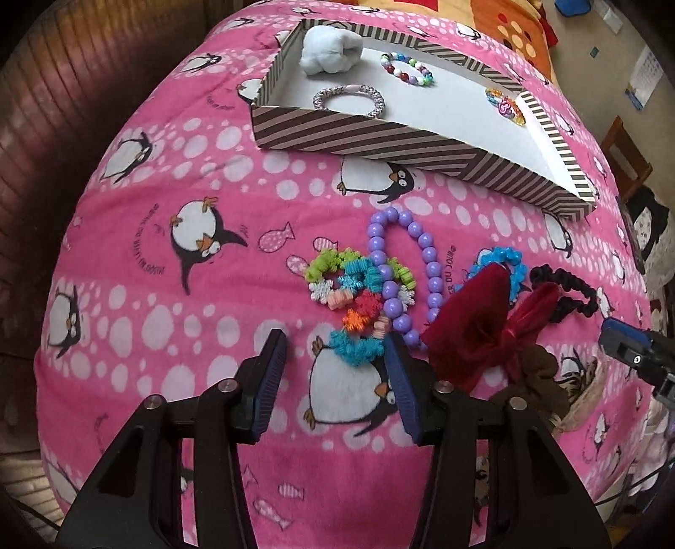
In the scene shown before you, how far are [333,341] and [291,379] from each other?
2.7 centimetres

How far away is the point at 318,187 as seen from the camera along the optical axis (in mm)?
152

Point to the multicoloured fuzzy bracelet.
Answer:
(359,292)

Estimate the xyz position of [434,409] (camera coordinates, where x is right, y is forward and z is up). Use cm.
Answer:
(3.2, 7.1, -4.2)

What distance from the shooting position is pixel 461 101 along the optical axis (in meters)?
0.22

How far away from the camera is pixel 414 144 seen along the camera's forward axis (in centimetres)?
14.3

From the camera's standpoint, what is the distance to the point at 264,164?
0.498 feet

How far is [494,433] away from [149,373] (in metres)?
0.15

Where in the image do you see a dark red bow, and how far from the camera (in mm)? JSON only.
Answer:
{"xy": [485, 330], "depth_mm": 101}

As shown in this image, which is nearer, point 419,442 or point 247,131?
point 419,442

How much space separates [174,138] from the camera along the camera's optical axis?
14.7 centimetres

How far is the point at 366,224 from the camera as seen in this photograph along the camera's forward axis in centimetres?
14.8

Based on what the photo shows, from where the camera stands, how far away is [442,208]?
0.525ft

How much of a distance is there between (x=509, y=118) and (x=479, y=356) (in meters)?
0.31

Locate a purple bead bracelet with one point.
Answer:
[405, 270]

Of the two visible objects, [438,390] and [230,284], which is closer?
[438,390]

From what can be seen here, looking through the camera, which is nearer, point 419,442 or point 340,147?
point 419,442

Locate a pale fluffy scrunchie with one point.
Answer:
[331, 49]

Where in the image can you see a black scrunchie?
[565, 292]

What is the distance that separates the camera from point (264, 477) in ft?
0.32

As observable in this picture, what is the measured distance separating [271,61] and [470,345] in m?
0.30

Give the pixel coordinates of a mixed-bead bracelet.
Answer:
(407, 72)

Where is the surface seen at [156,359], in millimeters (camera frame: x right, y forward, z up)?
(-91, 106, -42)
